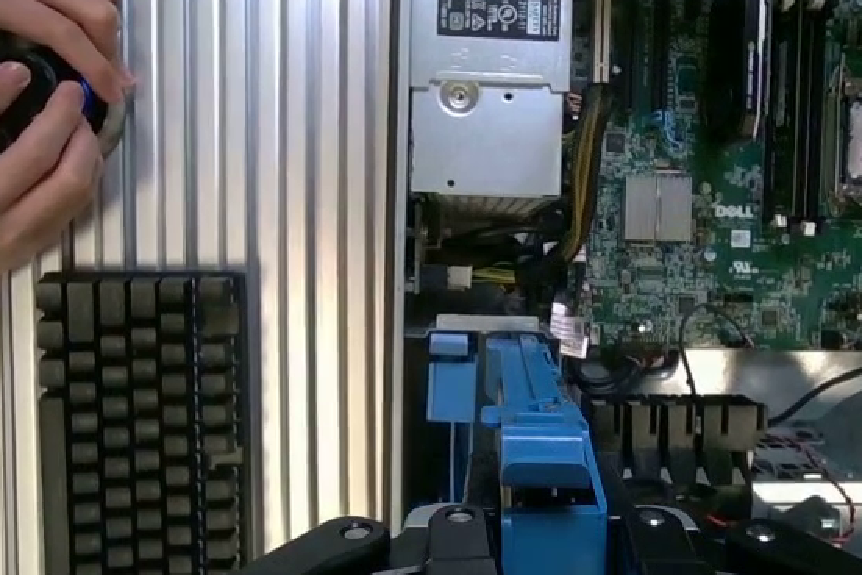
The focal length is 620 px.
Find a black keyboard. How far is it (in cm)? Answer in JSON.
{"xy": [142, 361], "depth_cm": 37.9}
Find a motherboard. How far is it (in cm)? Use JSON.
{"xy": [798, 167], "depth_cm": 39.7}
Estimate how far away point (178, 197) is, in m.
0.412
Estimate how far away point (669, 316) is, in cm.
41.3
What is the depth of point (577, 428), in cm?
13.5
